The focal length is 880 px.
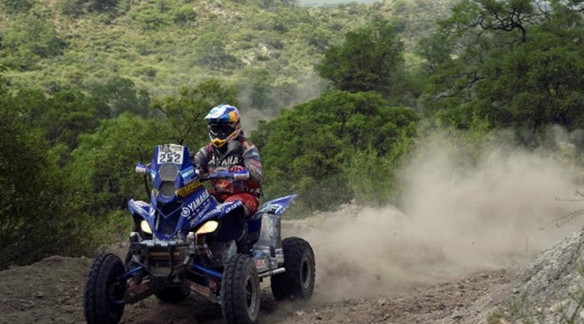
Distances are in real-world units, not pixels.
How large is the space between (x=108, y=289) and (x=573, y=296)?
17.1 feet

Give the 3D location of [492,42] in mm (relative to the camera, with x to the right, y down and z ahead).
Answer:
(10906, -6488, 48162)

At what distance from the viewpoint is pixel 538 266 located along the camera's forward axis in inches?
336

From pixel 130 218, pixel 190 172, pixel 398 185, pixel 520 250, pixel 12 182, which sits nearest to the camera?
pixel 190 172

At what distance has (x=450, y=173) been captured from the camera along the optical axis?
1933cm

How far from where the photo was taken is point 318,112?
49.3m

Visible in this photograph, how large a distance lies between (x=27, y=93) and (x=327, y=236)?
4305cm

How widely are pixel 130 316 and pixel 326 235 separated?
5.51 meters

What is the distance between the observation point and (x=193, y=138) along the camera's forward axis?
42354 millimetres

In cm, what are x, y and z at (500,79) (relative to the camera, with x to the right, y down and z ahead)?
(945, -372, 4012)

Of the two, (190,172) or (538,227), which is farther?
(538,227)

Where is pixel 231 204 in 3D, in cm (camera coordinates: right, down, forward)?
(-72, 50, 1043)

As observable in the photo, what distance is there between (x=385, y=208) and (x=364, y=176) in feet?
38.7

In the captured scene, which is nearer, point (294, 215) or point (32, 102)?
point (294, 215)

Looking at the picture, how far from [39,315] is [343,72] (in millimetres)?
49867

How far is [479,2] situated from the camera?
44.5 m

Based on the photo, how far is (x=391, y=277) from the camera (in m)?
13.0

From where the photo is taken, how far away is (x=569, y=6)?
43923mm

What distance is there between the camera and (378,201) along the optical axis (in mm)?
21188

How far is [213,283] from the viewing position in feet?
33.1

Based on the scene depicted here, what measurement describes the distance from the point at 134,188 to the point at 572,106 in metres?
19.1

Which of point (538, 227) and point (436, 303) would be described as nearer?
point (436, 303)

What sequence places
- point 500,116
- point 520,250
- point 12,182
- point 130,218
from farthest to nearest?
point 500,116 → point 130,218 → point 12,182 → point 520,250
